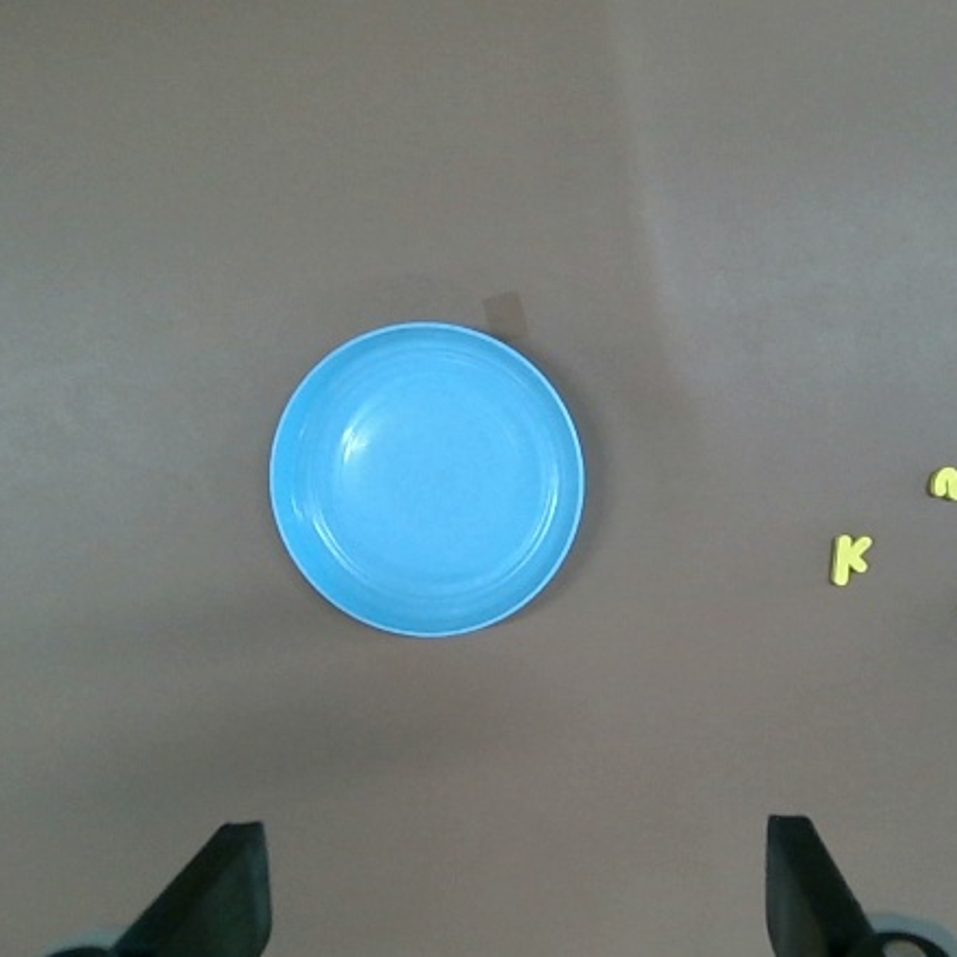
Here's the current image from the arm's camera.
Query: if the hand moves 7.7 inches straight ahead, does it still fall short of the blue plate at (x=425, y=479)
(yes/no)
Result: Yes
Query: how far left-right is the blue plate relative to the hand
No need to be exact. Spell it out.
Result: Left: three inches
